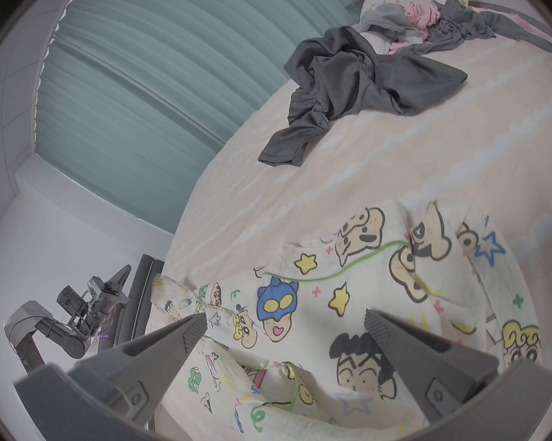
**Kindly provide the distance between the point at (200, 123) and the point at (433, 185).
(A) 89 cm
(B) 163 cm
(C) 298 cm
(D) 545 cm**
(B) 163 cm

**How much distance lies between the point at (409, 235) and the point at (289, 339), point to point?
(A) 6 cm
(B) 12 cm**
(B) 12 cm

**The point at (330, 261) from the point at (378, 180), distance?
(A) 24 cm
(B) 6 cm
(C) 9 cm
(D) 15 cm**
(C) 9 cm

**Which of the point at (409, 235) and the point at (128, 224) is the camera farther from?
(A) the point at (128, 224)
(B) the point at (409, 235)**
(A) the point at (128, 224)

